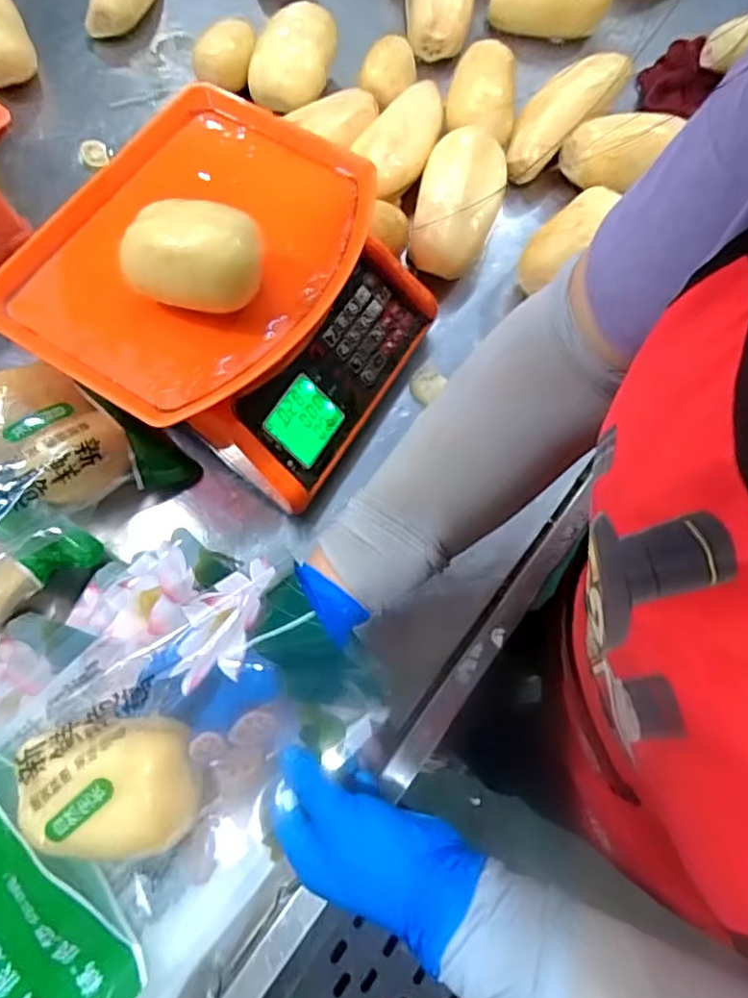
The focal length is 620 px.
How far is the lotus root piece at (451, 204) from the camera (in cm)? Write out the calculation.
Opposite edges: (482, 129), (433, 277)
True size ~ 15.1 cm
Apparent size = sqrt((482 - 433)**2 + (277 - 129)**2) = 156 px
Depth = focal length * true size / apparent size = 620 * 15.1 / 156 = 60.0 cm
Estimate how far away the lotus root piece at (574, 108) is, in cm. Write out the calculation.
Opposite edges: (507, 175), (630, 59)
True size ~ 17.9 cm
Apparent size = sqrt((630 - 507)**2 + (175 - 59)**2) = 169 px
Depth = focal length * true size / apparent size = 620 * 17.9 / 169 = 65.7 cm
